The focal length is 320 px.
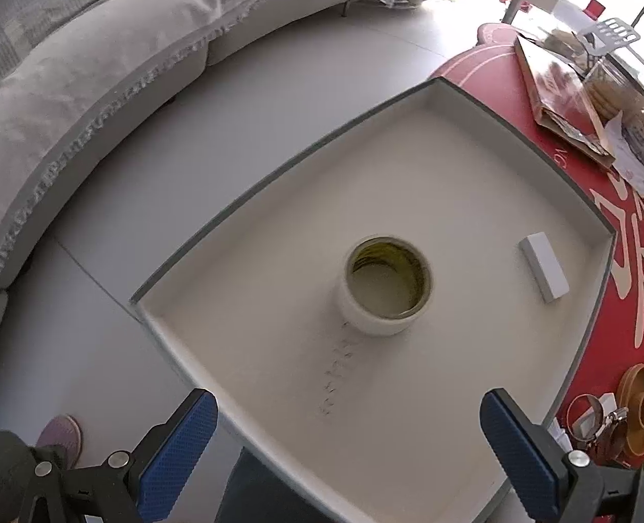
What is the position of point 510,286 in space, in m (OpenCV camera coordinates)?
(0.128, 0.014, 0.188)

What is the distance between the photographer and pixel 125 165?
78.1 cm

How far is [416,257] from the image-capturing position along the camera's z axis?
0.509ft

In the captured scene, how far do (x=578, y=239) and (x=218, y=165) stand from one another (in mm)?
800

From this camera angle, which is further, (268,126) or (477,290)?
(268,126)

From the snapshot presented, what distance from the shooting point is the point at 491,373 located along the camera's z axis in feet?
0.534

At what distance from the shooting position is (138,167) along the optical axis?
778 mm

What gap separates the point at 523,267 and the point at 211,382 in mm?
218

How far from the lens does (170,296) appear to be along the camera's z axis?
171 millimetres

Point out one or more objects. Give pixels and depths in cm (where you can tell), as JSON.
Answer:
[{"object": "sofa", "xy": [74, 107]}, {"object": "wooden ring", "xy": [640, 408]}, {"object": "small white block", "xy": [542, 268], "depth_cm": 18.4}, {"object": "wide white tray", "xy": [274, 388], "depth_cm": 15.8}]

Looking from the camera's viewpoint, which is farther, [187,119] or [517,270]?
[187,119]

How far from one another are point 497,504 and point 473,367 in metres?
0.084

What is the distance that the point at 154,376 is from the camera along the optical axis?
56.3 centimetres

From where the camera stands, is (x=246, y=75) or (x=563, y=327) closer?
(x=563, y=327)

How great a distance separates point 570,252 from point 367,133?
0.631ft

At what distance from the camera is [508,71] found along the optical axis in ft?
1.088

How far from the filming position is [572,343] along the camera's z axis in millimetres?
151

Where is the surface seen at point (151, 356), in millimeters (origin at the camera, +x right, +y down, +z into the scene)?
(-369, 189, 579)
